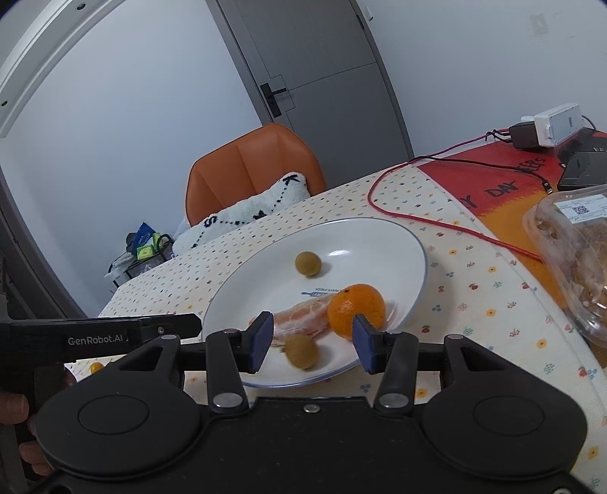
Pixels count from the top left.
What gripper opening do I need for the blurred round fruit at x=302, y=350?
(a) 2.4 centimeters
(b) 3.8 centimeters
(a) 2.4 centimeters
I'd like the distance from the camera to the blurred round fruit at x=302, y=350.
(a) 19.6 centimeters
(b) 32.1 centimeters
(a) 19.6 centimeters
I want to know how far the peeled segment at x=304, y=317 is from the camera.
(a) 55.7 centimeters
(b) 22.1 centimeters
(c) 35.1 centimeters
(b) 22.1 centimeters
